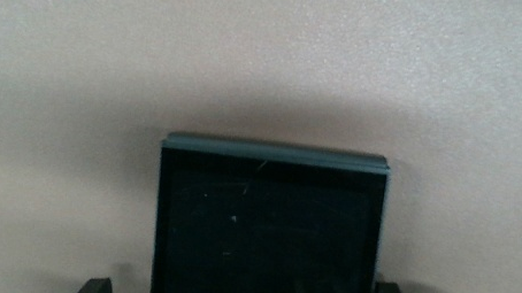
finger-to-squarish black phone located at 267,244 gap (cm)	3.6
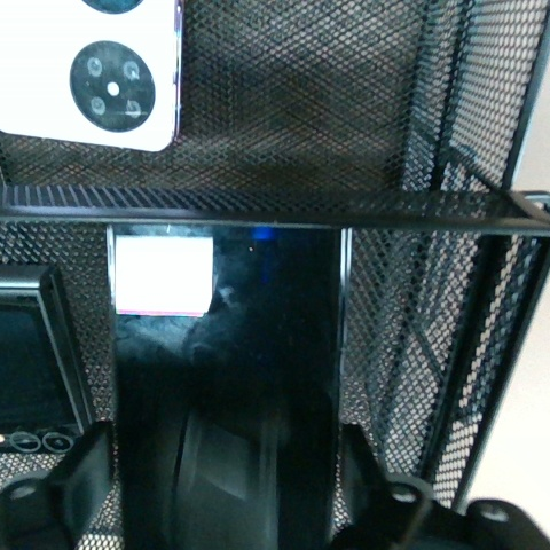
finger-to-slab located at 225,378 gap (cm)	3.3
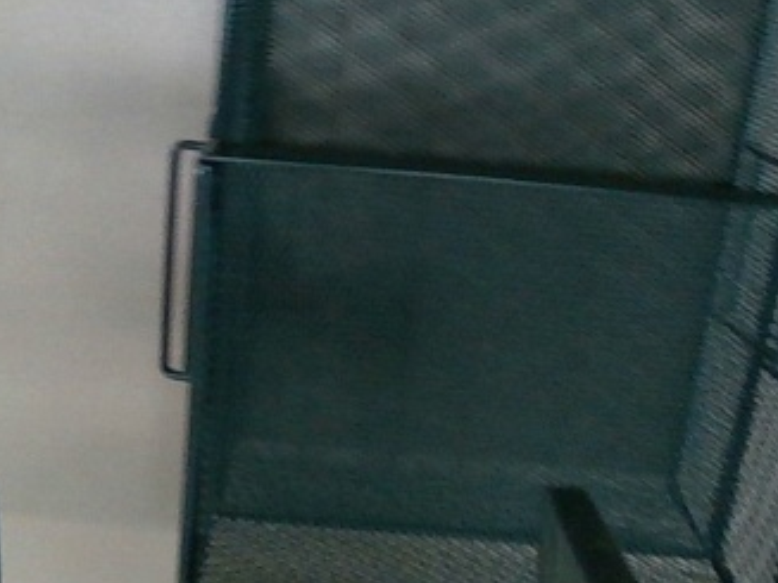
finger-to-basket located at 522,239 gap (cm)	31.4
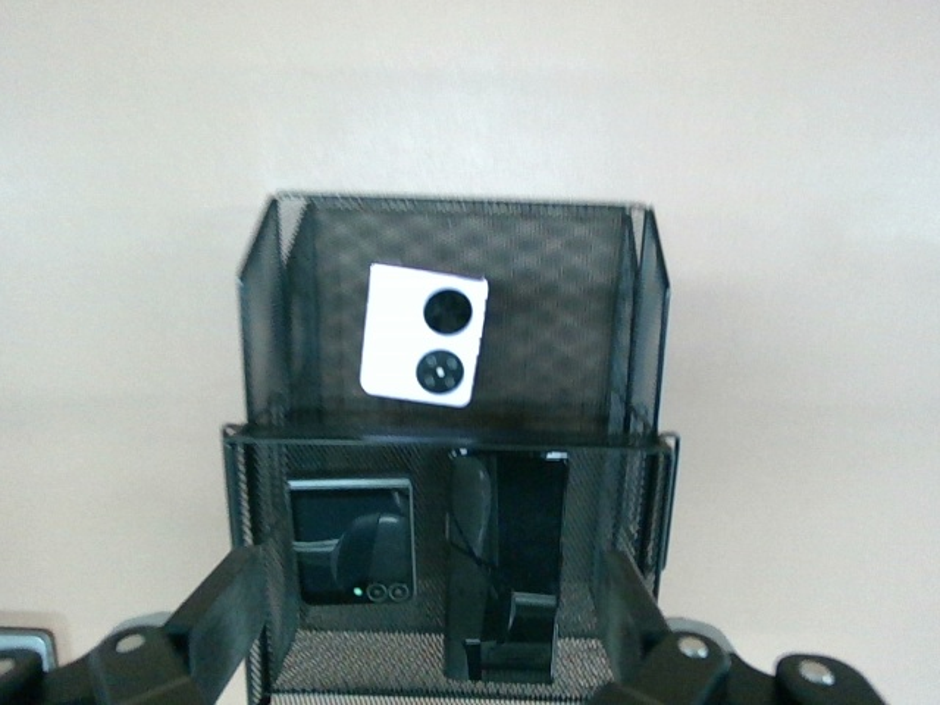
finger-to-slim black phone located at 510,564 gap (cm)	20.6
